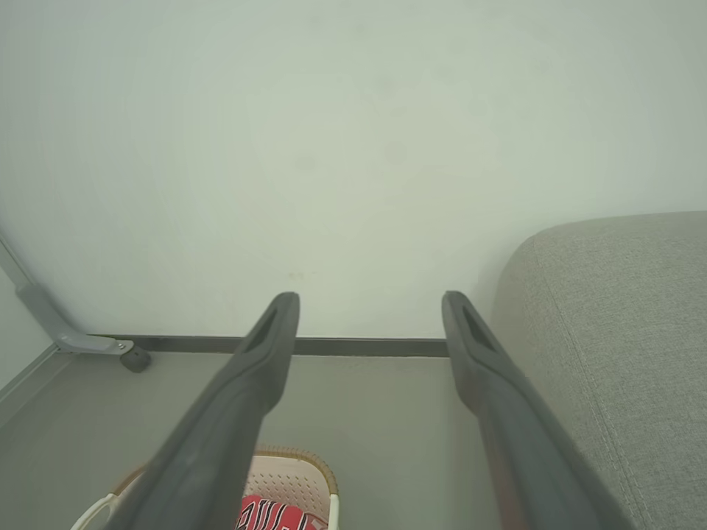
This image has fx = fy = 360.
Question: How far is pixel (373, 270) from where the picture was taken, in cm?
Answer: Depth: 65.0 cm.

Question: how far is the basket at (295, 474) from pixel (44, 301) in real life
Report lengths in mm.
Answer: It comes to 767 mm.

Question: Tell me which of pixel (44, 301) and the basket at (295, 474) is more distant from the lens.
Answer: That would be pixel (44, 301).

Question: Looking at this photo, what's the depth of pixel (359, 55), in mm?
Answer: 479 mm.

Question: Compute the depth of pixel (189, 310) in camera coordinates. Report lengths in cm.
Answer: That's 81.4 cm.

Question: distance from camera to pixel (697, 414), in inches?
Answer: Depth: 7.9 in.

